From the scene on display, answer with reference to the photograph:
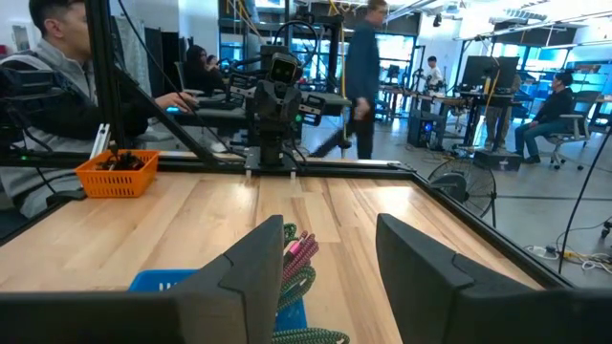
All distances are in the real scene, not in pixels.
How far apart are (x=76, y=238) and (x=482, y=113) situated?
17.114 ft

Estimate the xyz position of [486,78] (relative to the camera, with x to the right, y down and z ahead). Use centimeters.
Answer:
(264.5, -139.6, 447.0)

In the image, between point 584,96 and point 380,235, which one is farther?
point 584,96

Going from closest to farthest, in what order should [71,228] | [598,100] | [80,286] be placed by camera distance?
[80,286], [71,228], [598,100]

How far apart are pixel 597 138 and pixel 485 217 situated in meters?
3.817

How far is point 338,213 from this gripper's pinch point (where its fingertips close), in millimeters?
478

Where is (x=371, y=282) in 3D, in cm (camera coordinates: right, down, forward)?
(8.6, 13.8, 39.7)

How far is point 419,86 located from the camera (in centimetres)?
506.1

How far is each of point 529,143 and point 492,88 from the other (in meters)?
0.933

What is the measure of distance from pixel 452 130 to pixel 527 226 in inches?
118.09

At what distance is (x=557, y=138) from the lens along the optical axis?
4.059 metres

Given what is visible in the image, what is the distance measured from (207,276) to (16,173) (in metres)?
0.946

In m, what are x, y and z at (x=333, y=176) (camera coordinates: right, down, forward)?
(0.073, 0.004, 0.782)

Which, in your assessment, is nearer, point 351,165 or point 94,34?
point 94,34

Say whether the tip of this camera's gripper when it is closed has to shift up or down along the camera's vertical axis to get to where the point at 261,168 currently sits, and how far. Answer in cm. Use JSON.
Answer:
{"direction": "up", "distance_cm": 3.3}

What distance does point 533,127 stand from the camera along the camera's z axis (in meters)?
4.201

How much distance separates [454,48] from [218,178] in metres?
5.365

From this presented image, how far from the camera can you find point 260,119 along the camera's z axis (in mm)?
702

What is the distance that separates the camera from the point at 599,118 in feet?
13.858

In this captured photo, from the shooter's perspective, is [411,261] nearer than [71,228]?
Yes

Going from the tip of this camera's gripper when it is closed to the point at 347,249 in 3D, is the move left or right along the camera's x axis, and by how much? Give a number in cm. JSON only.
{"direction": "right", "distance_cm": 5.5}

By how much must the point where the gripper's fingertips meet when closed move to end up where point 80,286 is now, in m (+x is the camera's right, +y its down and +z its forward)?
(-0.265, 0.108, 0.240)

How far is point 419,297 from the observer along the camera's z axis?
7.6 cm

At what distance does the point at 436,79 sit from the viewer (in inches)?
193.77

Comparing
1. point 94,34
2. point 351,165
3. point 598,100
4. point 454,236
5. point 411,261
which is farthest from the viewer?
point 598,100

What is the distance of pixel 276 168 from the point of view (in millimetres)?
745

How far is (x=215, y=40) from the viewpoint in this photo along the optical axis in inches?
183.95
